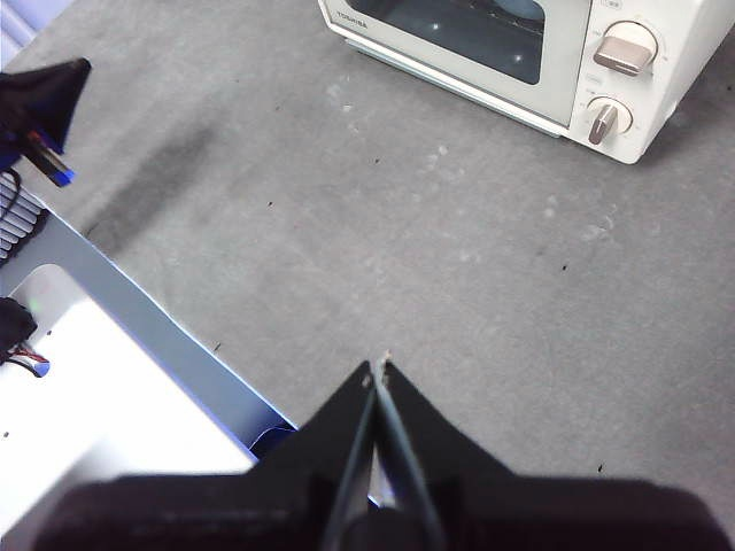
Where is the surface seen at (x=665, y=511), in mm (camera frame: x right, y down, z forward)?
(30, 25, 54)

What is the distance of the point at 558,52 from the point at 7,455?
607 mm

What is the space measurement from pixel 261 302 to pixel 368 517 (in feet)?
1.463

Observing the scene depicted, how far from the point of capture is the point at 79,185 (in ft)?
2.002

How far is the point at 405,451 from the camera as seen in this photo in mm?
88

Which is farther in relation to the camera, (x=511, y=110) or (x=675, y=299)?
(x=511, y=110)

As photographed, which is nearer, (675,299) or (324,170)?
(675,299)

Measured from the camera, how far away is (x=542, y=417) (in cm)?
41.7

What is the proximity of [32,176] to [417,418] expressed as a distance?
697 millimetres

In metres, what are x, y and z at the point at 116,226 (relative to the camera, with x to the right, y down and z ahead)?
(-0.288, -0.052, 0.577)

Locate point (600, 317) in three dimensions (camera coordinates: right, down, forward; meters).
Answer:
(0.187, 0.037, 0.436)

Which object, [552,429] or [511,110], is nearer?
[552,429]

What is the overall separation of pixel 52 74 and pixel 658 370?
56.8cm

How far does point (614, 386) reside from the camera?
41.5 cm

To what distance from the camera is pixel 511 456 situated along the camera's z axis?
41.2 cm

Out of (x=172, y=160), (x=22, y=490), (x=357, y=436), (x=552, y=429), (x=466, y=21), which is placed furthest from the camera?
(x=172, y=160)

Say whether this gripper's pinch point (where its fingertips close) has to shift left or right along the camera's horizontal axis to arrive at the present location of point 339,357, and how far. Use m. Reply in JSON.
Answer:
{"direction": "left", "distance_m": 0.034}

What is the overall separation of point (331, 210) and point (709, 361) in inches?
14.03

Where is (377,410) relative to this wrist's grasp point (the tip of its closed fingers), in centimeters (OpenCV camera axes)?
(0.0, 0.4, -1.9)

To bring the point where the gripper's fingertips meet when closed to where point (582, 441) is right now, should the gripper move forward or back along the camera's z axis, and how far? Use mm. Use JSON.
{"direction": "forward", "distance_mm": 271}

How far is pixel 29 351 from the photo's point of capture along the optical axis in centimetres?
52.5

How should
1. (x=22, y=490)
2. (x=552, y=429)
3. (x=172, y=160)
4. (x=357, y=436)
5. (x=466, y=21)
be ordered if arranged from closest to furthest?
(x=357, y=436) → (x=552, y=429) → (x=466, y=21) → (x=22, y=490) → (x=172, y=160)

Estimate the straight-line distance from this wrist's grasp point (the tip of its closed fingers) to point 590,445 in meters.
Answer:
0.334

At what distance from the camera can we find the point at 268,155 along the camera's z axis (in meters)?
0.572

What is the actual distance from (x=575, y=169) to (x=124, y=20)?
625 mm

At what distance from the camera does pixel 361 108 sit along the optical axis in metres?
0.571

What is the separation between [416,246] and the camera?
496 mm
